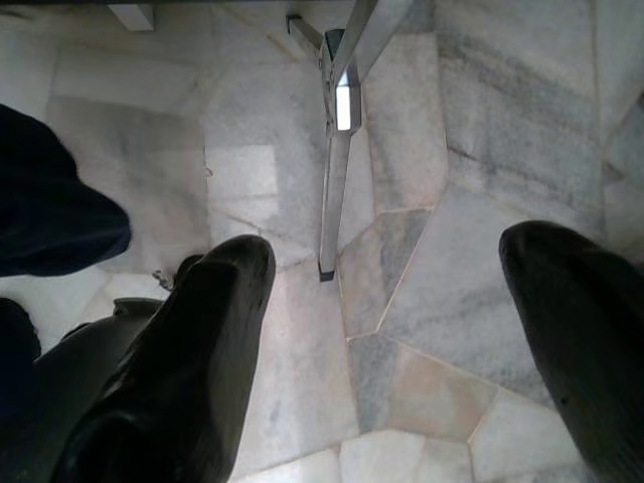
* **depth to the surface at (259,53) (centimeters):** 61.7
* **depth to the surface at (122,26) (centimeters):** 59.0
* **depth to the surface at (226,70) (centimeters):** 61.4
